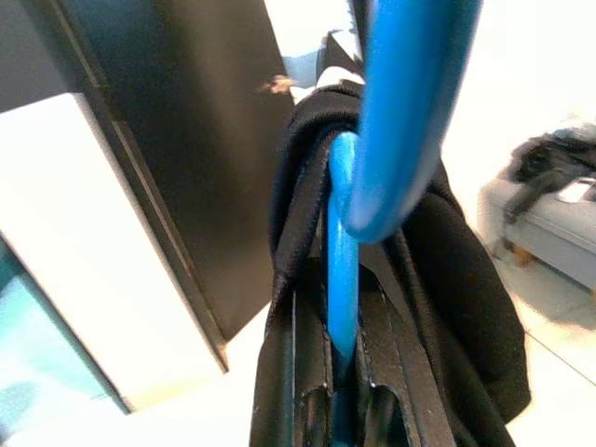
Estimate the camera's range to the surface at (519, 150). 111.2 centimetres
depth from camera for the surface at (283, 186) 10.1 centimetres
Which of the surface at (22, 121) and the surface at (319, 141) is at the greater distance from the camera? the surface at (22, 121)
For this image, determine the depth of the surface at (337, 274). 7.0 centimetres
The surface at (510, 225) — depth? 113.9 centimetres
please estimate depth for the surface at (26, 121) 87.9 centimetres
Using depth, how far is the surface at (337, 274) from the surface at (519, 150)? 124.6 centimetres
